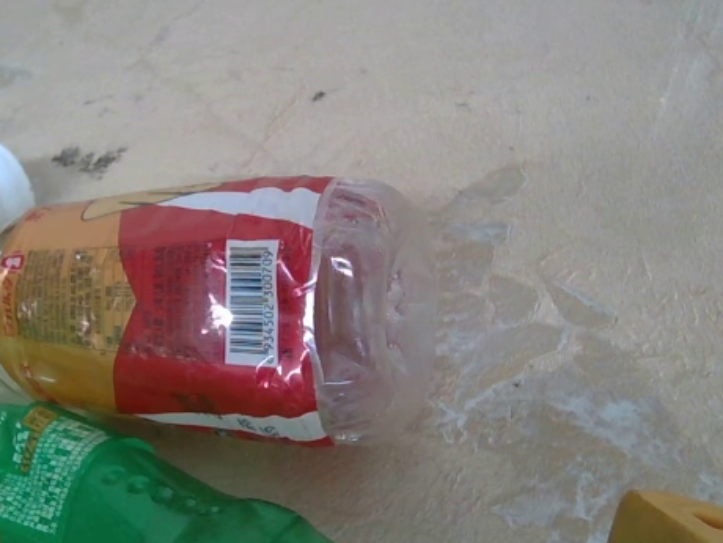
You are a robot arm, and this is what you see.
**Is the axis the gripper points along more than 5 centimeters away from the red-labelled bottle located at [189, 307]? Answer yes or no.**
No.

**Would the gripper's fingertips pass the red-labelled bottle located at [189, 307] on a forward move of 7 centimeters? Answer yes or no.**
Yes.

